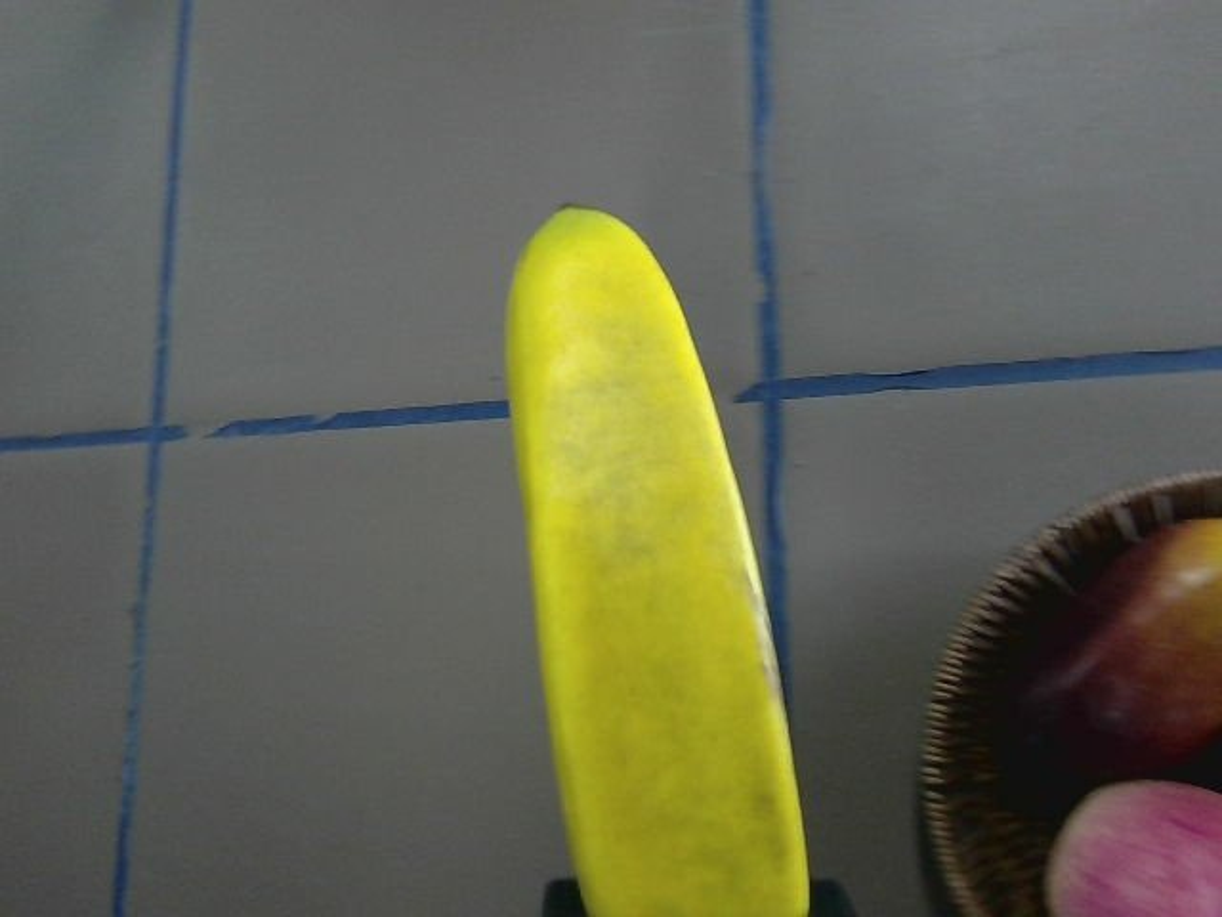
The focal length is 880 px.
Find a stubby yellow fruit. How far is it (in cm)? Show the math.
Pixel: (655, 640)
Endpoints: (536, 584), (753, 552)
Apparent span = √((753 − 536)² + (584 − 552)²) = 219 px
Actual span ≈ 3.4 cm
Depth = focal length × actual span ÷ apparent span = 880 × 3.4 ÷ 219 = 13.7 cm
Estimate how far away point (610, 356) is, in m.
0.144
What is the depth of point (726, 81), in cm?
46.6
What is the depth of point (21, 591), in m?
0.590
